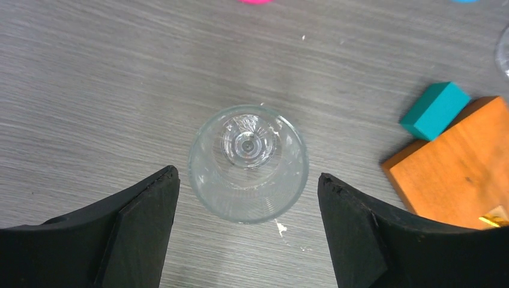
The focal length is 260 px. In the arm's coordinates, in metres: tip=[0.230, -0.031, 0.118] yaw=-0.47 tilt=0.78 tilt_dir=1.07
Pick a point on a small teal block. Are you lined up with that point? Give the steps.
Small teal block: at (442, 101)
Spot straight below the gripper: (247, 153)
Gap right in the image ≈ 0.173 m
Gap up in the image ≈ 0.050 m
Image right, in the arm's axes = (cos(yaw), sin(yaw)) = (cos(-0.47), sin(-0.47)) = (0.892, -0.453)
Image up, in the arm's axes = (-sin(yaw), cos(yaw)) = (0.453, 0.892)
Move = gap right * image right + gap up * image up = 0.173 * (0.892, -0.453) + 0.050 * (0.453, 0.892) = (0.177, -0.034) m
Goal = tip + move = (0.230, -0.031) + (0.177, -0.034) = (0.407, -0.065) m
Length of the move = sqrt(0.177^2 + (-0.034)^2) = 0.180 m
Lined up (within 0.02 m)? 0.180 >= 0.02, so no
